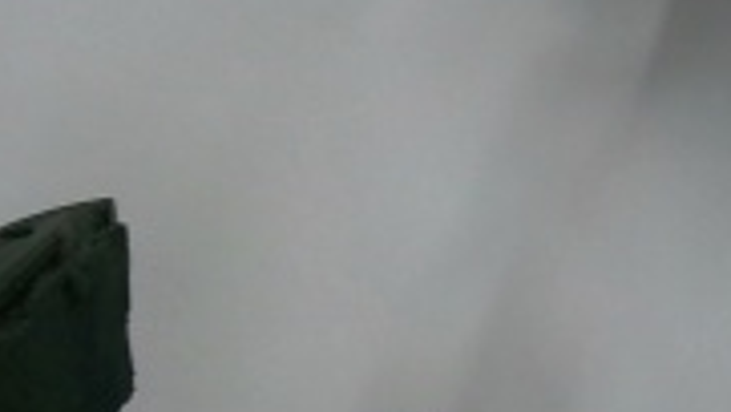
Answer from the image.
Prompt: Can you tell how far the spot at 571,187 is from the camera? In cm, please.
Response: 20 cm.

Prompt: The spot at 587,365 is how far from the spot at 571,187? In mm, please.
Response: 43 mm.

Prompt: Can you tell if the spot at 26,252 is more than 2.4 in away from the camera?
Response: Yes.

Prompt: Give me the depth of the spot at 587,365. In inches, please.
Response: 7 in.

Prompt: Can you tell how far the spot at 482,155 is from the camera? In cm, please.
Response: 20 cm.

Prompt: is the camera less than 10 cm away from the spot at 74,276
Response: Yes.

